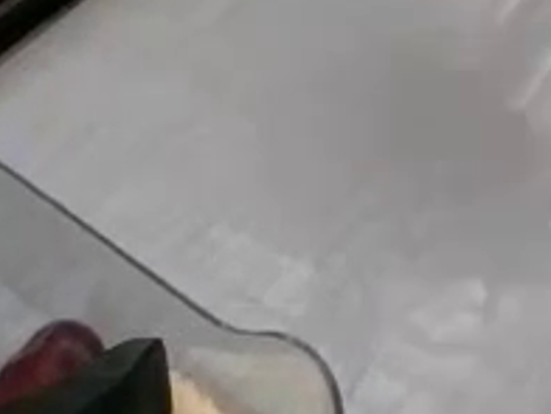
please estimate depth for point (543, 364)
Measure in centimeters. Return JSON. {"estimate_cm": 36}
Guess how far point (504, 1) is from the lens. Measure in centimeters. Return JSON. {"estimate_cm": 49}
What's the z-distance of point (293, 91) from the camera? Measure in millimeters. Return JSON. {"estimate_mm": 458}
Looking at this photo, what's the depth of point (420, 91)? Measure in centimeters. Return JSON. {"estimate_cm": 46}
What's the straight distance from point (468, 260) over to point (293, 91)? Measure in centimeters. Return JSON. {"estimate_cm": 13}
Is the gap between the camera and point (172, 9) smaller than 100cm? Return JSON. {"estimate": true}
